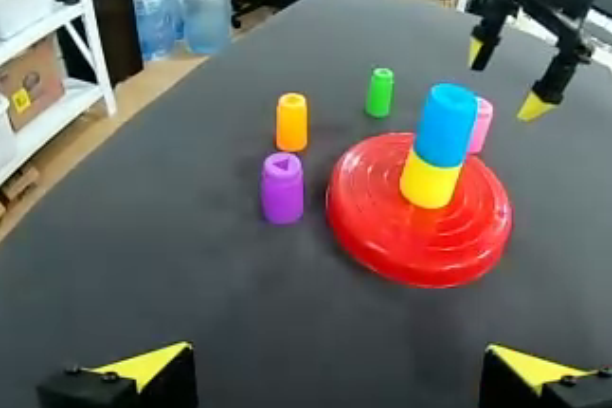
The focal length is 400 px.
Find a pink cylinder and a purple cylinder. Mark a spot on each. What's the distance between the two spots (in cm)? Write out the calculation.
Pink cylinder: pixel (489, 111), depth: about 40.7 cm
Purple cylinder: pixel (283, 192), depth: about 32.0 cm
Offset in the image plane: about 23.0 cm
Depth offset = 40.7 - 32.0 = 8.7 cm
Straight-line distance = sqrt(offset in the image plane^2 + depth offset^2) = sqrt(23.0^2 + 8.7^2) = 24.6 cm
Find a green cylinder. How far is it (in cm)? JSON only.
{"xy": [379, 97], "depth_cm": 44.7}
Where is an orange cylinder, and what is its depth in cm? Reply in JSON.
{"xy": [290, 107], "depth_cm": 37.4}
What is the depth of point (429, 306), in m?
0.30
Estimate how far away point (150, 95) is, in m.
1.64
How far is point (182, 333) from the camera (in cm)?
26.1
